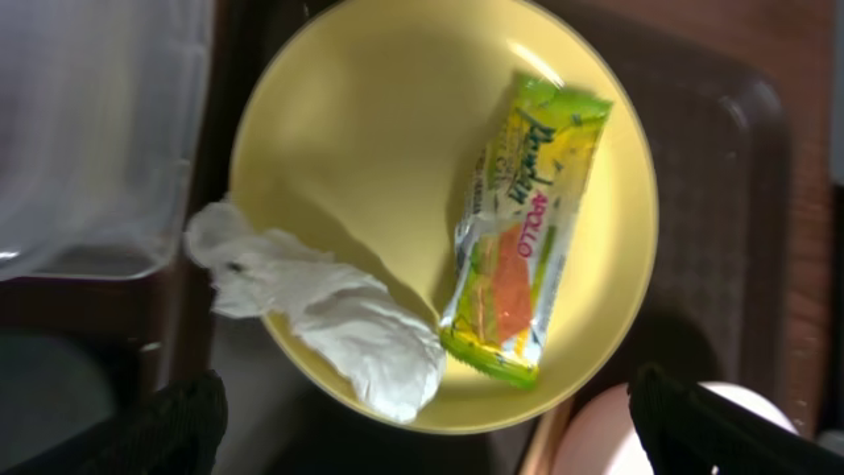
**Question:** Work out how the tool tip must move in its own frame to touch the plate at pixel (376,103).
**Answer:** Left: 0.8 in / up: 1.7 in / forward: 4.6 in

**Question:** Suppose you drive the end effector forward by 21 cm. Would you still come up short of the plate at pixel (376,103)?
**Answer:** No

